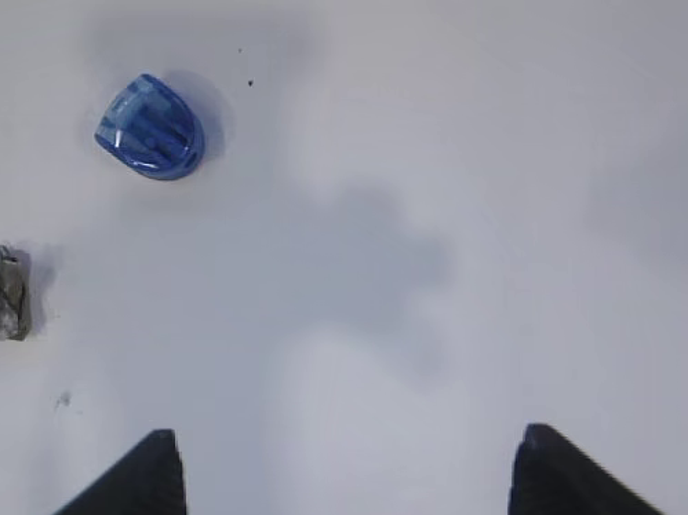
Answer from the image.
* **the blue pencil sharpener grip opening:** 41 millimeters
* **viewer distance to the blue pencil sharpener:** 280 millimeters
